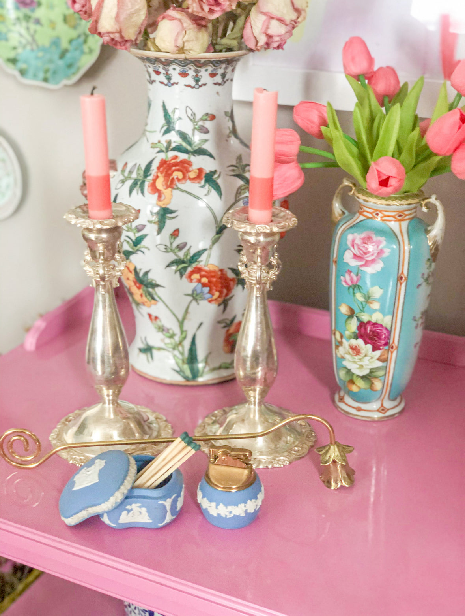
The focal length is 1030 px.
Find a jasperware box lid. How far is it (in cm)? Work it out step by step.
Pixel: (97, 486)
Edge pixels: (61, 517), (131, 457)
Span in pixels = √((131 - 61)² + (517 - 457)²) = 92 px
Actual span ≈ 7.9 cm
Depth = focal length · actual span / span in pixels = 1030 · 7.9 / 92 = 88.4 cm
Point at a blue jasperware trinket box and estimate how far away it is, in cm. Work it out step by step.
Pixel: (120, 493)
Edge pixels: (63, 490), (182, 498)
Span in pixels = √((182 - 63)² + (498 - 490)²) = 119 px
Actual span ≈ 10.2 cm
Depth = focal length · actual span / span in pixels = 1030 · 10.2 / 119 = 88.3 cm
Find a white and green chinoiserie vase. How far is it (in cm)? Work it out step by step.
Pixel: (185, 222)
Edge pixels: (183, 382), (188, 59)
Span in pixels = √((188 - 183)² + (382 - 59)²) = 323 px
Actual span ≈ 32.7 cm
Depth = focal length · actual span / span in pixels = 1030 · 32.7 / 323 = 104.3 cm
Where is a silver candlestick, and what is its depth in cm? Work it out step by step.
Pixel: (259, 351)
Edge pixels: (245, 208), (261, 466)
Span in pixels = √((261 - 245)² + (466 - 208)²) = 258 px
Actual span ≈ 24.3 cm
Depth = focal length · actual span / span in pixels = 1030 · 24.3 / 258 = 97.0 cm
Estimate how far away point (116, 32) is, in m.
0.93
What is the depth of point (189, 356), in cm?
112.2
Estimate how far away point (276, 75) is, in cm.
118.4
